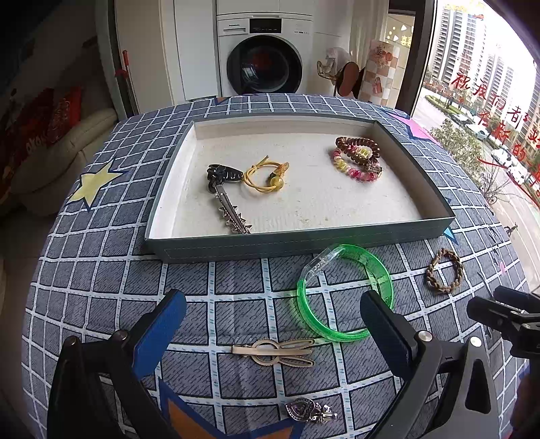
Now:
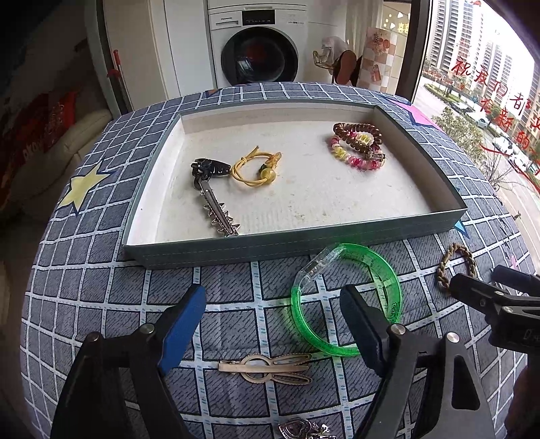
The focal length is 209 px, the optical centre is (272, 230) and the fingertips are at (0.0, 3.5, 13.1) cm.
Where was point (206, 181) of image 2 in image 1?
[220, 185]
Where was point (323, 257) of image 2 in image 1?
[324, 255]
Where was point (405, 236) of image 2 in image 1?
[397, 240]
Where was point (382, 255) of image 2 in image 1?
[377, 256]
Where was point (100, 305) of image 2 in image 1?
[114, 295]
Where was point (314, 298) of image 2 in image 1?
[317, 291]
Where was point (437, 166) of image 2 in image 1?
[429, 179]
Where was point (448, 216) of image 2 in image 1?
[437, 223]
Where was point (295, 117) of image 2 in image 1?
[301, 129]
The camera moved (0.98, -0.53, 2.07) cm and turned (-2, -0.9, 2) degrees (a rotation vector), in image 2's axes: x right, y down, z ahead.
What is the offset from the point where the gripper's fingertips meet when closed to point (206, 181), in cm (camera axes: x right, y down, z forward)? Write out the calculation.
In image 1: (220, 185)
Lens distortion: too large to triangulate
Depth by eye ≈ 17.4 cm
Right of the camera ≈ -5.8 cm
Down from the camera ≈ -4.4 cm
From the fingertips = (right, down, depth) − fingertips = (-5.8, -4.4, 17.4) − (0.0, 3.5, 13.1) = (-5.8, -7.9, 4.3) cm
If I closed now, would that point be between the fingertips? no
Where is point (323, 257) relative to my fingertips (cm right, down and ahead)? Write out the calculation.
In image 1: (324, 255)
Lens distortion: small
Corrected for the turn = (324, 255) rotated by (2, 0.9, -2) degrees = (328, 246)
Shift in y = 246 − 257 = -11 px
Pixels from centre = 246 − 230 = 16 px
Depth = (focal length × move down − pixels from centre × move ahead) / shift = (209 × (-0.53) − 16 × 2.07) / (-11) = (-110.77 − 33.12) / (-11) = -143.89 / (-11) = 13.1 cm
Right of the camera = (x − centre x) × depth / focal length = (323 − 272) × 13.1 / 209 = 3.2 cm
Down from the camera = (y − centre y) × depth / focal length = (257 − 230) × 13.1 / 209 = 1.7 cm
From the fingertips = (right, down, depth) − fingertips = (3.2, 1.7, 13.1) − (0.0, 3.5, 13.1) = (3.2, -1.8, 0.0) cm
If I closed now, would that point be between the fingertips? maybe
